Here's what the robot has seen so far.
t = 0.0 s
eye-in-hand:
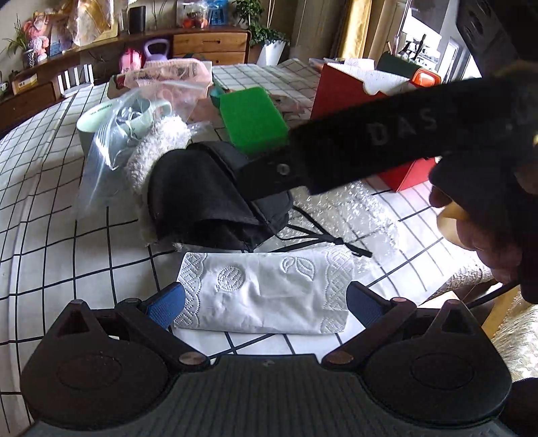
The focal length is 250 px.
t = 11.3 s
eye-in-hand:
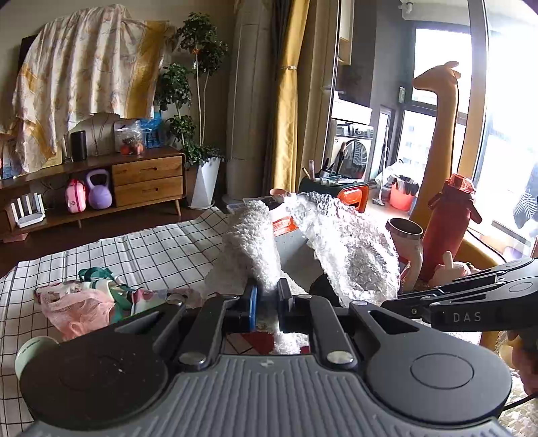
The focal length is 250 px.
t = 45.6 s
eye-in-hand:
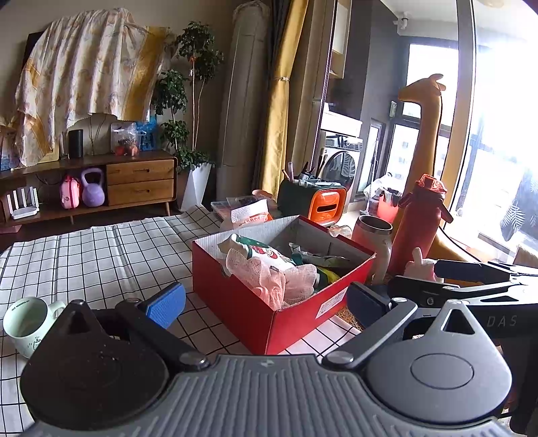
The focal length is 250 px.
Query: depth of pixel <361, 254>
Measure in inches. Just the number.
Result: 18.8
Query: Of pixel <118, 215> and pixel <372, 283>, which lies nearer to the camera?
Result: pixel <372, 283>
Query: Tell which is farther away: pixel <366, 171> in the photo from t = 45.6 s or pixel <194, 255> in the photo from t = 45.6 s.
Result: pixel <366, 171> in the photo from t = 45.6 s
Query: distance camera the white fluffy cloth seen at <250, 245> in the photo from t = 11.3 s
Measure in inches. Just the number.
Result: 5.4
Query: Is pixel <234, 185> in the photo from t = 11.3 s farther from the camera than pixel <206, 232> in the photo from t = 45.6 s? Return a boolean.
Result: true
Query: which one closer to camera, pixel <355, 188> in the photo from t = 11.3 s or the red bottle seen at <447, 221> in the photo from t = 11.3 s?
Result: red bottle seen at <447, 221> in the photo from t = 11.3 s
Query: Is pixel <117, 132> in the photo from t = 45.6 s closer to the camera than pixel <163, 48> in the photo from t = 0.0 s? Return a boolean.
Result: false
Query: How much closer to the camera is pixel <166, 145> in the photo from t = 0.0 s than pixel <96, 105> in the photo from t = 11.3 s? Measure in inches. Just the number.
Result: 42.6
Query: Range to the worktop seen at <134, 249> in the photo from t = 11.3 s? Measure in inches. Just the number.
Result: 22.0
